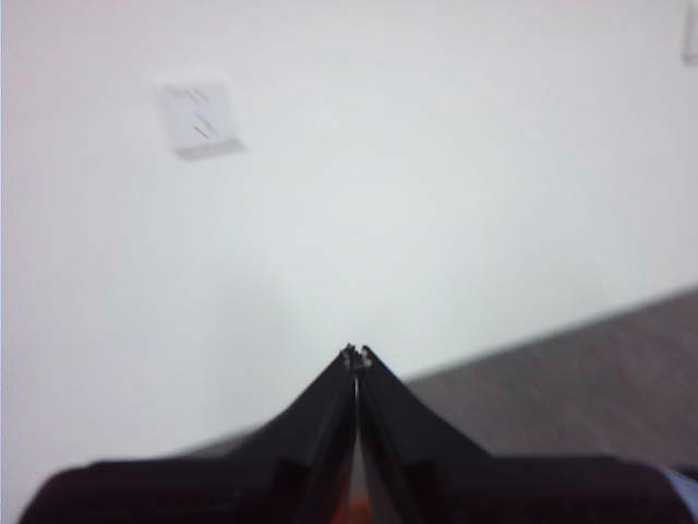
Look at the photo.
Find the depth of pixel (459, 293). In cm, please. About 81.8 centimetres from the camera.
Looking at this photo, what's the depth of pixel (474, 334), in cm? Roughly 84.5 centimetres.
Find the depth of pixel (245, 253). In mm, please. The camera is 713 millimetres from pixel (245, 253).
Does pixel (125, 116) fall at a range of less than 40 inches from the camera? Yes
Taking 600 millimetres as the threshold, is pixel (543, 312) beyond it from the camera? Yes
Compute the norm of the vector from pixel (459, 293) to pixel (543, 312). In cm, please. approx 16.1 centimetres
